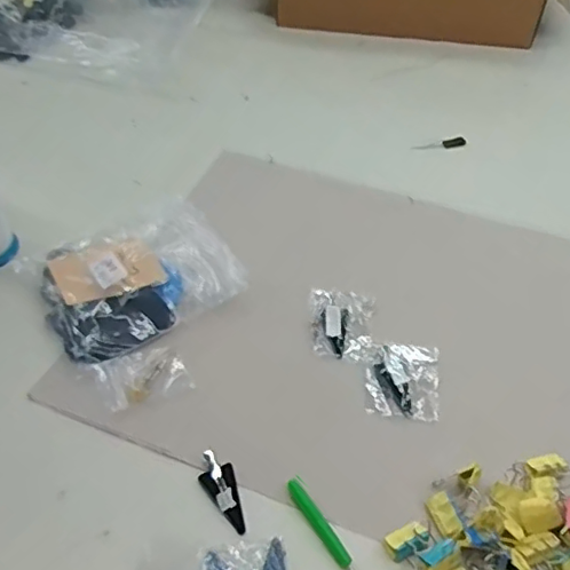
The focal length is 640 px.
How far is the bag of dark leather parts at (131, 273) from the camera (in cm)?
57.1
